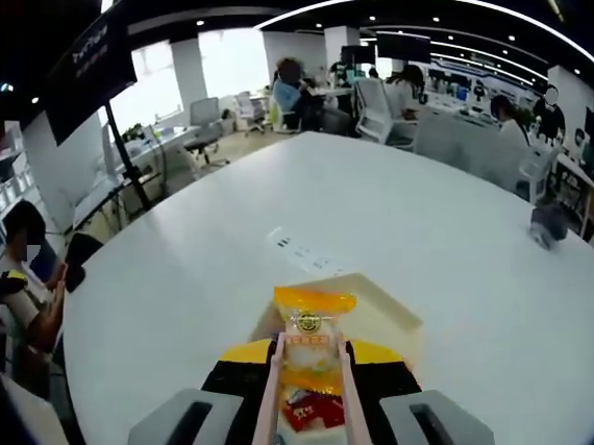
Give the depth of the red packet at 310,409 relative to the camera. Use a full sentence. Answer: The camera sees the red packet at 310,409 at a depth of 6.6in.
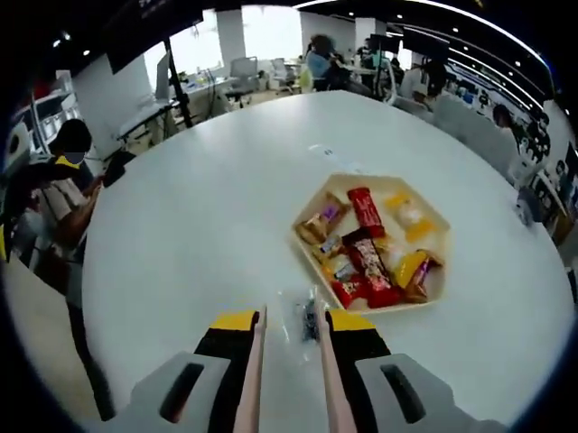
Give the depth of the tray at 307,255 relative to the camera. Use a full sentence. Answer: The camera sees the tray at 307,255 at a depth of 7.6in.
